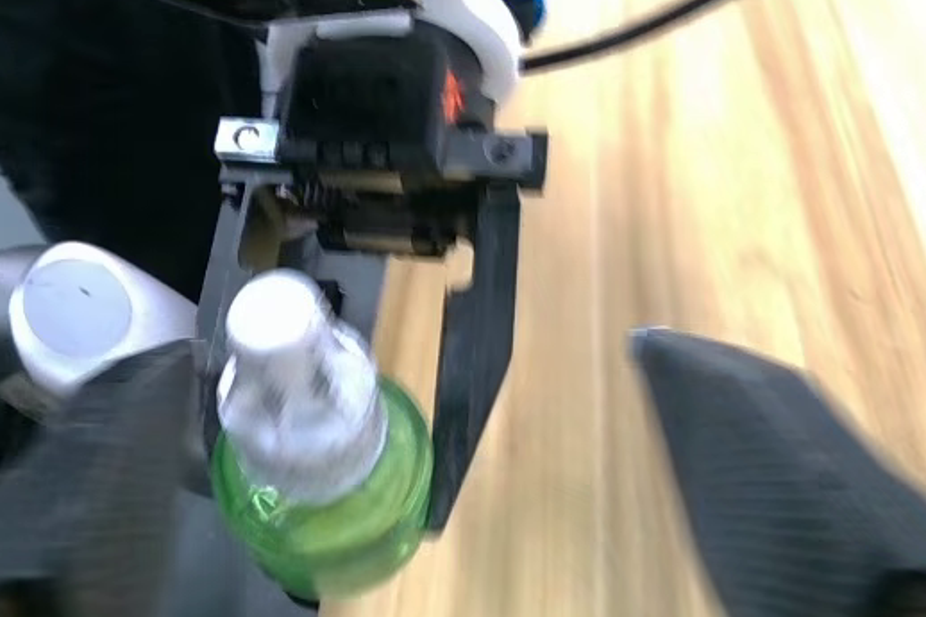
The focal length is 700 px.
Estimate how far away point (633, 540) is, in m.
0.243
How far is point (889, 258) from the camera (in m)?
0.295
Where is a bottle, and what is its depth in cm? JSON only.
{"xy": [322, 453], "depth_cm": 10.9}
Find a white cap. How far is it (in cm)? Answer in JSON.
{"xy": [299, 401], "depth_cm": 10.5}
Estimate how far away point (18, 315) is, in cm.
33.2
